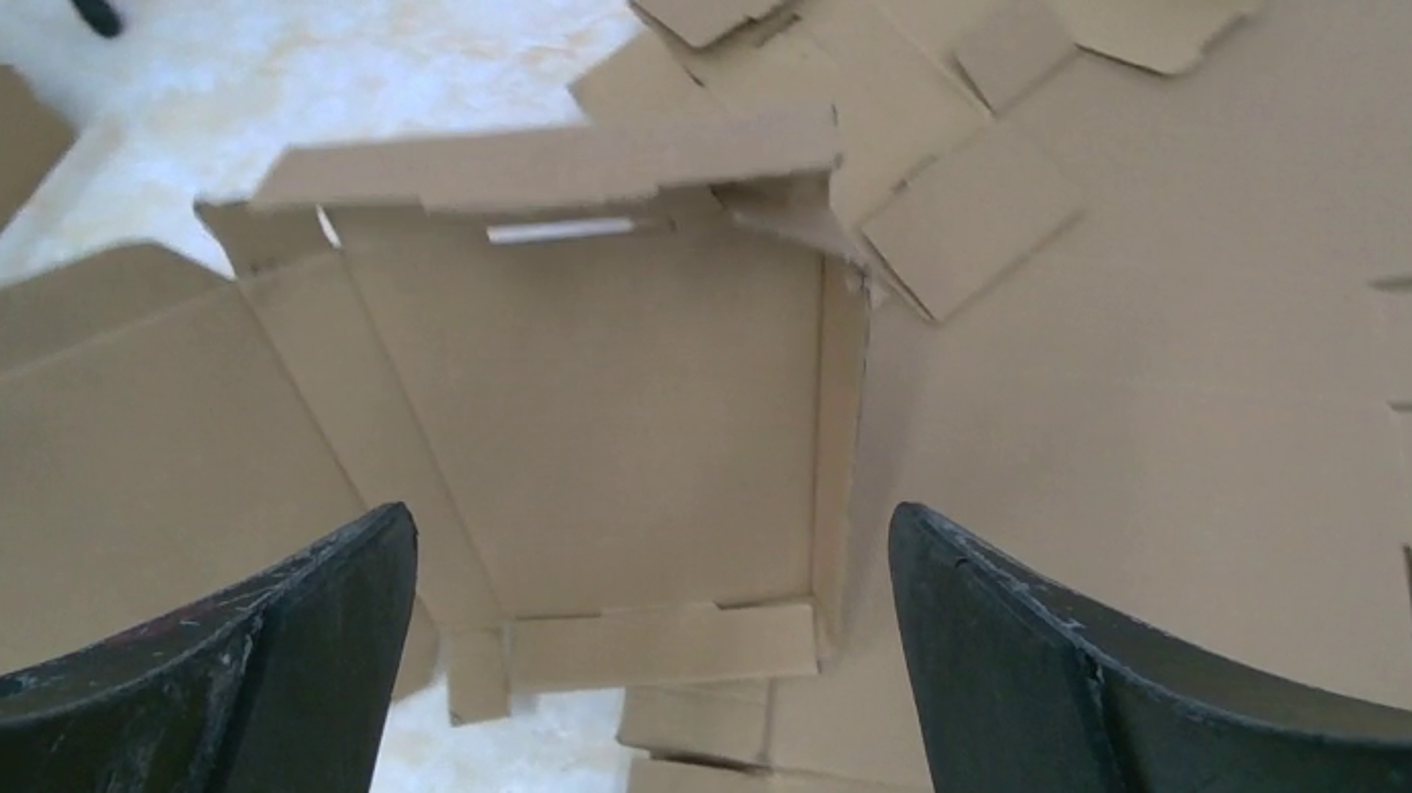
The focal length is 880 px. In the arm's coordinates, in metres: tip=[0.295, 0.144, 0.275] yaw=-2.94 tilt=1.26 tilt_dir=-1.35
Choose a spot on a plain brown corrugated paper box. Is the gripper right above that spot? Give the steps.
Plain brown corrugated paper box: at (1211, 402)
Where the gripper would land: (687, 662)
Offset right in the picture ≈ 0.235 m
Offset up in the picture ≈ 0.111 m
Picture right, in the arm's axes = (cos(yaw), sin(yaw)) = (cos(-2.94), sin(-2.94)) = (-0.980, -0.200)
Picture up, in the arm's axes = (-sin(yaw), cos(yaw)) = (0.200, -0.980)
Move = offset right · picture right + offset up · picture up = 0.235 · (-0.980, -0.200) + 0.111 · (0.200, -0.980) = (-0.208, -0.156) m
Goal = tip + move = (0.295, 0.144) + (-0.208, -0.156) = (0.087, -0.012) m
Length of the move = √((-0.208)² + (-0.156)²) = 0.260 m
Lined up (within 0.02 m)? 0.260 ≥ 0.02, so no
